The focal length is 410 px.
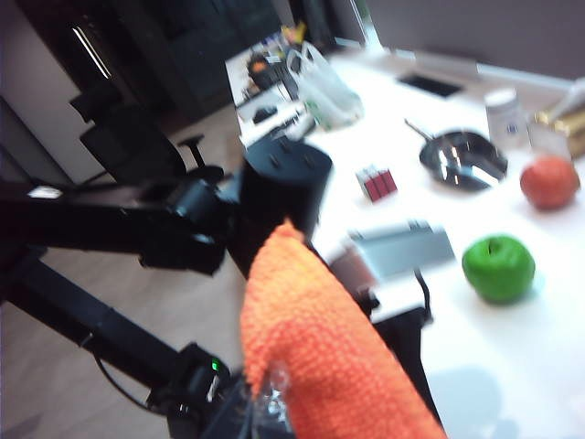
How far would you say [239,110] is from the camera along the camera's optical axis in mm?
2160

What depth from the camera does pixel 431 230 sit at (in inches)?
8.57

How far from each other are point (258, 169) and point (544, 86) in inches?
35.35

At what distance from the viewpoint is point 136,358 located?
1.495 feet

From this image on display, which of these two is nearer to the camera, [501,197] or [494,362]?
[494,362]

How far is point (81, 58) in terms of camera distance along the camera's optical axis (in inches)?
210.84

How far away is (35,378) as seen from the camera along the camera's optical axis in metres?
2.45

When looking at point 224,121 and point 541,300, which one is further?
point 224,121

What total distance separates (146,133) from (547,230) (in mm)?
2600

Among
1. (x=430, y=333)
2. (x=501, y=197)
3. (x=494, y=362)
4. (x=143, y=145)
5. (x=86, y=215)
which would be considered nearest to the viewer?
(x=86, y=215)

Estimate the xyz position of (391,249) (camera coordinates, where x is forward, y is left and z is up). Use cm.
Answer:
(20.7, -4.7, -1.6)

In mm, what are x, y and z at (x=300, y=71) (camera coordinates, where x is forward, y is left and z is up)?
(1351, -8, 474)

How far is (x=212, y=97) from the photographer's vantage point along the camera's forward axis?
584.1cm

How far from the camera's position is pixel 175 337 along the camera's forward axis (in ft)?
7.07

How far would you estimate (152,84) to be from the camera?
5.82 m

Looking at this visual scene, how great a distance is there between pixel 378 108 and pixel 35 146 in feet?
17.34

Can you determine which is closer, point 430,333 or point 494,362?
point 494,362

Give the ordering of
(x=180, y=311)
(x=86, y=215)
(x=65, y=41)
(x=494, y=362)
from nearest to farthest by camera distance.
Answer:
1. (x=86, y=215)
2. (x=494, y=362)
3. (x=180, y=311)
4. (x=65, y=41)

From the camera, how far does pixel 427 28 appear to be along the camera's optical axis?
51.67 inches

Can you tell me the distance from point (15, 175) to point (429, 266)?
5504 mm

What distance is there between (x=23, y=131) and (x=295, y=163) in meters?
5.97

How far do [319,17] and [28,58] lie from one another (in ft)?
14.42

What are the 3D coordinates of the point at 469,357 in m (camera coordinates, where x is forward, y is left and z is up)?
(0.481, -0.197, -0.160)
